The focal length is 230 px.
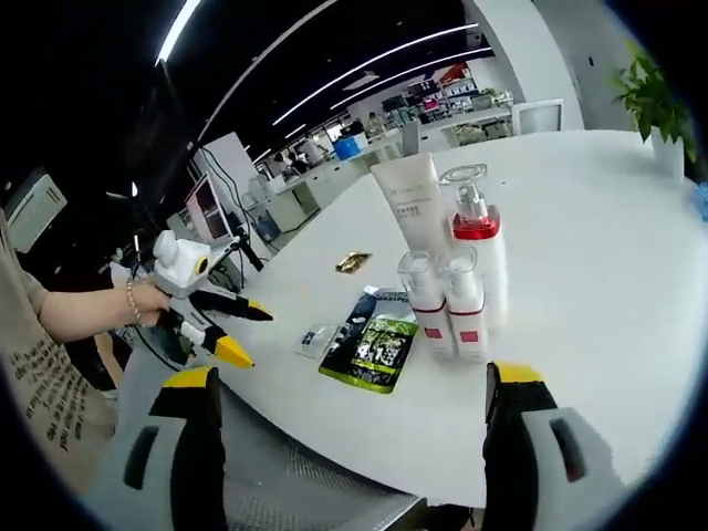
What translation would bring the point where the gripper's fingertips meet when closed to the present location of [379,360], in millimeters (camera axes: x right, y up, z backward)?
(21, -53, -123)

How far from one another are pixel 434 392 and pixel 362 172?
9.434 ft

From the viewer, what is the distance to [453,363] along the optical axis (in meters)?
0.205

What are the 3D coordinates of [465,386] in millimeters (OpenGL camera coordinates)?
(106, -113, -177)

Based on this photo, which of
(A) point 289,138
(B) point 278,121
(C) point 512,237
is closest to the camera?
(C) point 512,237

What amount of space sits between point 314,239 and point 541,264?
609 mm

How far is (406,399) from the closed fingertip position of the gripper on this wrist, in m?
0.111

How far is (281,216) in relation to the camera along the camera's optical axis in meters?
3.868

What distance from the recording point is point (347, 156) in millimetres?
2746

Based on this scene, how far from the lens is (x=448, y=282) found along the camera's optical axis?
0.495 ft

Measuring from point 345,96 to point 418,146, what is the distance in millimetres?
4076

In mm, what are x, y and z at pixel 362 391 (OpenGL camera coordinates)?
(12, -137, -228)

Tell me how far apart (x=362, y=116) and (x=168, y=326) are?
5764mm

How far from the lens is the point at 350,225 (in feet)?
2.199

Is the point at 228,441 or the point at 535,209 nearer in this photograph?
the point at 228,441

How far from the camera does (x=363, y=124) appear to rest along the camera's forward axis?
479.3cm

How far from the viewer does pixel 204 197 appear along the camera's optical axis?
0.657 meters

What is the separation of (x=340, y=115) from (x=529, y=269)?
5.818 m

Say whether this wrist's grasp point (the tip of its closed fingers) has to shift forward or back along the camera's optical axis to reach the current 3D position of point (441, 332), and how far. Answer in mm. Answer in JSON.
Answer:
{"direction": "forward", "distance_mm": 56}

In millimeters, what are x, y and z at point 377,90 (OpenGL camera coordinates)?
(620, 4155, -4352)

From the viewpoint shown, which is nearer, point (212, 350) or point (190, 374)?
point (190, 374)

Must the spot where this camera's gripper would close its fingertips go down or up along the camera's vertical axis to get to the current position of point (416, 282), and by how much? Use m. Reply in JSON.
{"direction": "up", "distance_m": 0.043}

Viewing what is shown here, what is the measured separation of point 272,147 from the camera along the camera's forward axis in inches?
193.97

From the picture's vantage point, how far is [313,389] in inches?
10.13

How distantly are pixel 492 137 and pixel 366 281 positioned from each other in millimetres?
4238

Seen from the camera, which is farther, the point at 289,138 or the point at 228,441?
the point at 289,138

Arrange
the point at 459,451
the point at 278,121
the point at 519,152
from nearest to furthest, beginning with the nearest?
the point at 459,451 < the point at 519,152 < the point at 278,121
